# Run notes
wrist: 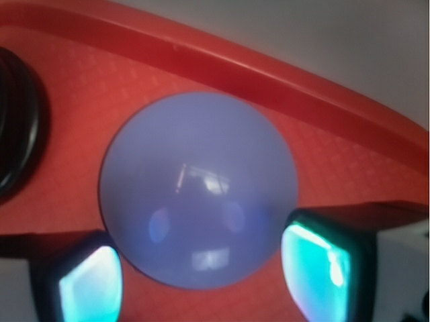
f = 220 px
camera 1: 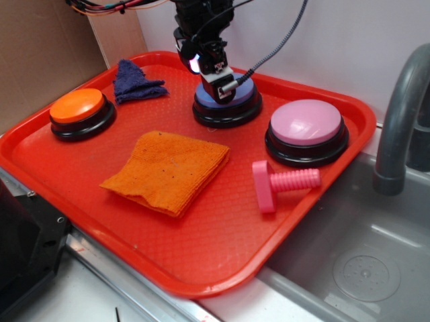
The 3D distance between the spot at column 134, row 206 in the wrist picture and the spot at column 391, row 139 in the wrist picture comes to 13 centimetres.
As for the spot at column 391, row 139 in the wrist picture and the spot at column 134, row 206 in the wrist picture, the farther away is the spot at column 391, row 139 in the wrist picture.
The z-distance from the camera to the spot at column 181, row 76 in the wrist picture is 11 centimetres.
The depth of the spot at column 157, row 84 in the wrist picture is 11 centimetres.
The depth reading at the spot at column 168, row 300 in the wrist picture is 10 centimetres.
